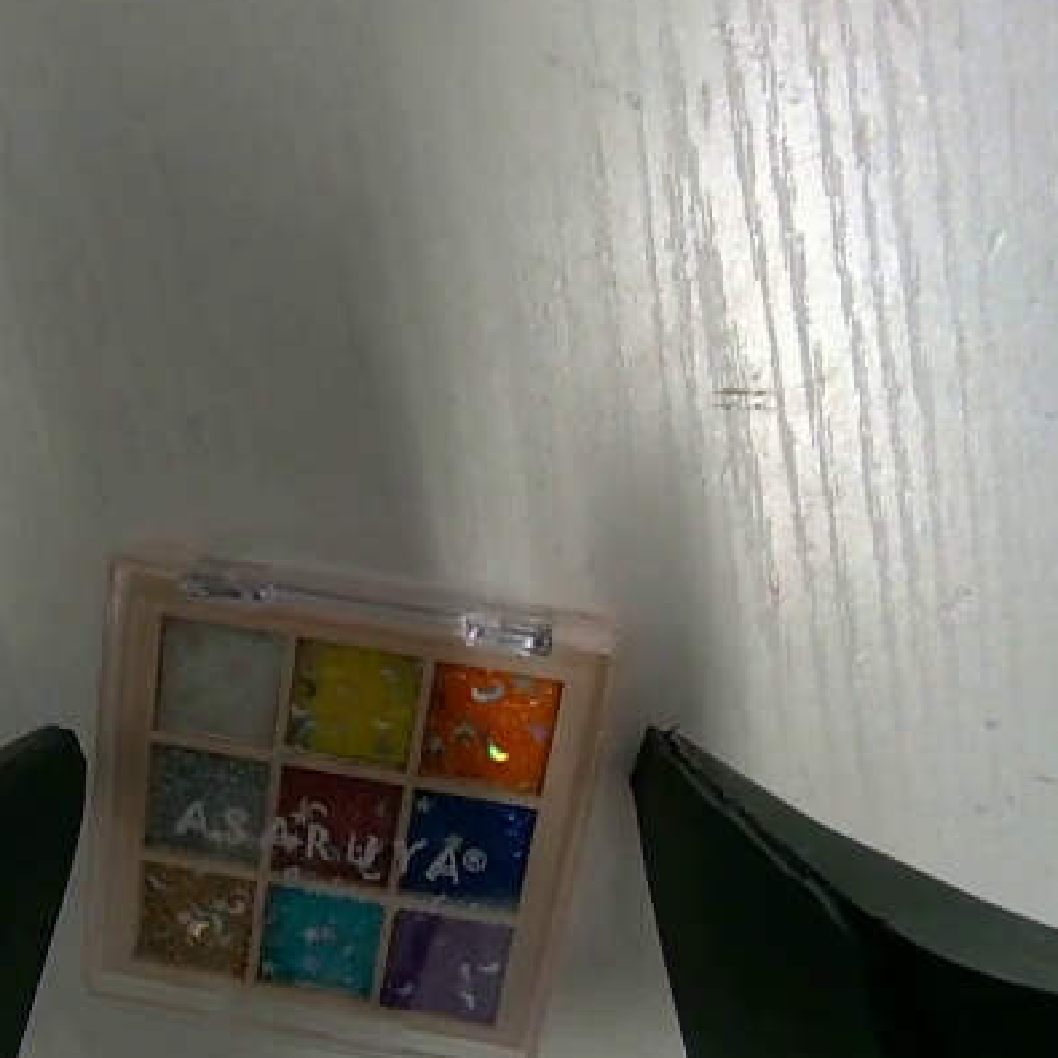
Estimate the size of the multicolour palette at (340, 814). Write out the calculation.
Actual span ≈ 7.1 cm
Edges: (99, 777), (573, 851)
Span in the image = sqrt((573 - 99)^2 + (851 - 777)^2) = 480 px
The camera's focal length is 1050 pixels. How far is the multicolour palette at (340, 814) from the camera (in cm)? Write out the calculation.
Depth = focal length * actual span / span in the image = 1050 * 7.1 / 480 = 15.5 cm
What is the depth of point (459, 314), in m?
0.136
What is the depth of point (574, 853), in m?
0.153
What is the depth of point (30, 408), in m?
0.145
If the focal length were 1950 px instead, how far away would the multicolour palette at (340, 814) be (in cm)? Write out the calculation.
Depth = focal length * actual span / span in the image = 1950 * 7.1 / 480 = 28.8 cm
